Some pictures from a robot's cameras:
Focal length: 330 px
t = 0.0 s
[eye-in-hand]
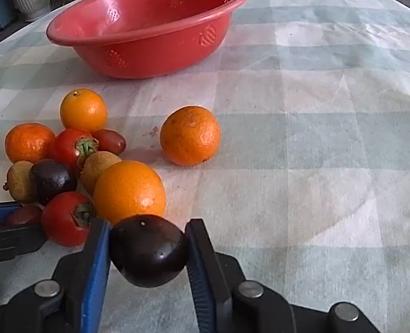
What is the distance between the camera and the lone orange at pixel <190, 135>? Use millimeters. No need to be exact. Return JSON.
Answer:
{"value_mm": 186}
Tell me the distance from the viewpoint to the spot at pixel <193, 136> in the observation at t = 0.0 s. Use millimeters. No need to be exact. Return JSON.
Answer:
{"value_mm": 186}
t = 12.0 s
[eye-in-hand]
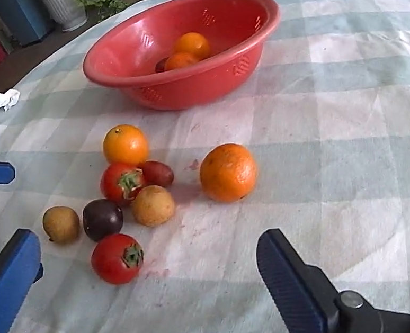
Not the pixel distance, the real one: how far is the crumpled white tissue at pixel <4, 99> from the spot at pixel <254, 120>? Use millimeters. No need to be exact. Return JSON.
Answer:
{"value_mm": 362}
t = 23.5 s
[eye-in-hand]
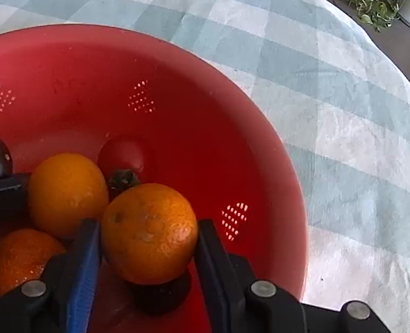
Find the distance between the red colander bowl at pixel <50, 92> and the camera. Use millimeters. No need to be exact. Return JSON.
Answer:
{"value_mm": 162}
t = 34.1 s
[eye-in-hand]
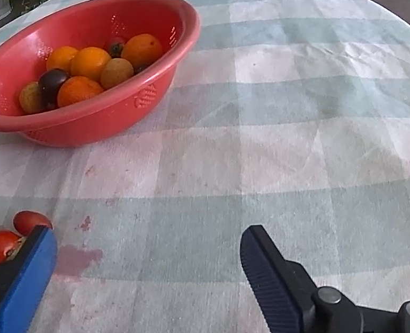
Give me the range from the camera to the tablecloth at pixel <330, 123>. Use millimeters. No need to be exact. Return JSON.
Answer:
{"value_mm": 218}
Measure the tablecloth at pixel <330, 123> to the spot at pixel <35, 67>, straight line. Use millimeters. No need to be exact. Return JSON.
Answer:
{"value_mm": 271}
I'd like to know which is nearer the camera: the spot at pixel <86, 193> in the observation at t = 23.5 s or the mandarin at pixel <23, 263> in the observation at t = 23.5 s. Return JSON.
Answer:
{"value": "mandarin at pixel <23, 263> in the observation at t = 23.5 s"}
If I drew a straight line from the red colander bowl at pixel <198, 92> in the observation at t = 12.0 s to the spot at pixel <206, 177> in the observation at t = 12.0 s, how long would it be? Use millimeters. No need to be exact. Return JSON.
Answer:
{"value_mm": 86}
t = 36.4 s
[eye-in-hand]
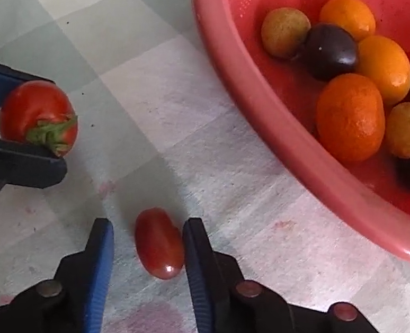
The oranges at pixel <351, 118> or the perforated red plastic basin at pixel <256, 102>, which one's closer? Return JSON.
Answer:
{"value": "perforated red plastic basin"}
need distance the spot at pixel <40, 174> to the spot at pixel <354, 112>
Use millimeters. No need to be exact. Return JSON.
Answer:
{"value_mm": 128}
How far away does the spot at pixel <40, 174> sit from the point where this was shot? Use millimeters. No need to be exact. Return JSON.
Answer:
{"value_mm": 105}
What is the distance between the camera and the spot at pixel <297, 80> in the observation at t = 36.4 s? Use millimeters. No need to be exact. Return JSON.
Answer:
{"value_mm": 169}
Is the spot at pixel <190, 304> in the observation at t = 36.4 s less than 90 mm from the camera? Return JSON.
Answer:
{"value": false}
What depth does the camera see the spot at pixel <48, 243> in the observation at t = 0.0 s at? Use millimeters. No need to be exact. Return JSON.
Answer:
{"value_mm": 175}
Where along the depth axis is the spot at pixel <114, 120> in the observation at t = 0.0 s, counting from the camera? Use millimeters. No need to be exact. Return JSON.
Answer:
{"value_mm": 248}
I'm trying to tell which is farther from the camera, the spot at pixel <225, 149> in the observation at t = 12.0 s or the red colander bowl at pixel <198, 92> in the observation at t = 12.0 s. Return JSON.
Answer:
{"value": "red colander bowl at pixel <198, 92> in the observation at t = 12.0 s"}
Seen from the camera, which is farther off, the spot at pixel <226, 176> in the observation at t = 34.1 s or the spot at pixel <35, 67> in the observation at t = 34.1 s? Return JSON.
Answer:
{"value": "spot at pixel <35, 67> in the observation at t = 34.1 s"}
